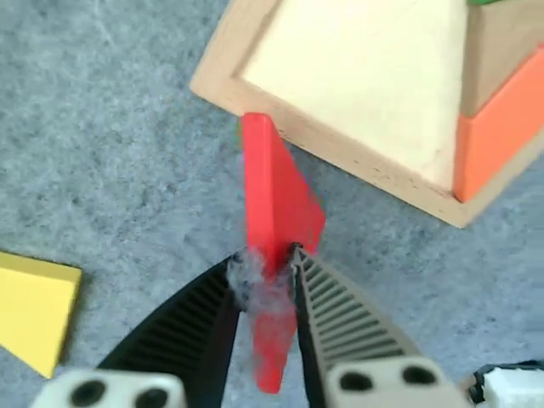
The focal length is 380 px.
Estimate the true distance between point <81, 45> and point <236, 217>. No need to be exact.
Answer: Just about 0.07 meters.
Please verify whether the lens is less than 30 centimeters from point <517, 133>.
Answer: yes
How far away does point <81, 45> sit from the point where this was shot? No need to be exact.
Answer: It's 0.11 meters away.
